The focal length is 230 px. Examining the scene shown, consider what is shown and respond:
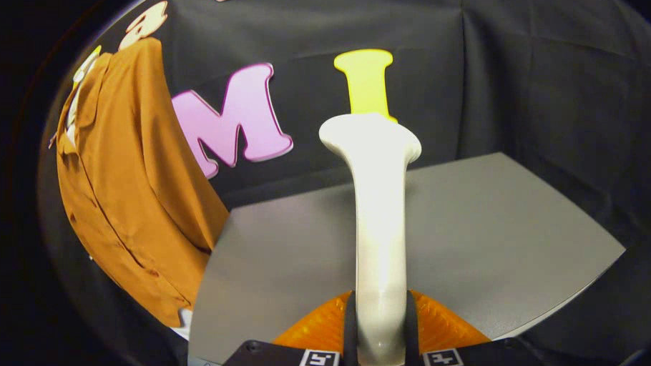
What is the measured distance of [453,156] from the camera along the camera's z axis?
0.756m

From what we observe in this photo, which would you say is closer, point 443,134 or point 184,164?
point 184,164

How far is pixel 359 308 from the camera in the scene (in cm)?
10.9

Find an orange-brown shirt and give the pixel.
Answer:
[129, 184]

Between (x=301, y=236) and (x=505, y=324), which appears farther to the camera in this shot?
(x=301, y=236)

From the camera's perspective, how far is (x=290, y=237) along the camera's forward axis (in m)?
0.286

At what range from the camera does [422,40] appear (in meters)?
0.534

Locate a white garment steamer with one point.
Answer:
(378,212)

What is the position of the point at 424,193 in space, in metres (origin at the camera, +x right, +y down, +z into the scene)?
(0.131, 0.015, 0.291)

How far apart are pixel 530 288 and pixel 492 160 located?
26.7 cm

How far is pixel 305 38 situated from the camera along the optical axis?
0.528 m

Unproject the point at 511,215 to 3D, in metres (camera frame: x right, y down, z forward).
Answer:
(0.210, 0.042, 0.205)

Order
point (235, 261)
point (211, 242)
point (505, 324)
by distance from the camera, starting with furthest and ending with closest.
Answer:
point (211, 242) → point (235, 261) → point (505, 324)

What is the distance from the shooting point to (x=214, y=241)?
0.339 metres

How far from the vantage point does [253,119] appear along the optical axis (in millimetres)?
647

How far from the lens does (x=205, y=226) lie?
0.324 metres

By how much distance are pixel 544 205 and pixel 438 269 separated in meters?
0.179

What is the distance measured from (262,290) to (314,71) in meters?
0.604

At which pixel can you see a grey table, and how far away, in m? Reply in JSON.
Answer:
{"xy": [493, 241], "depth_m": 0.187}

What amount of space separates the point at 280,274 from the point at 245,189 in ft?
1.899
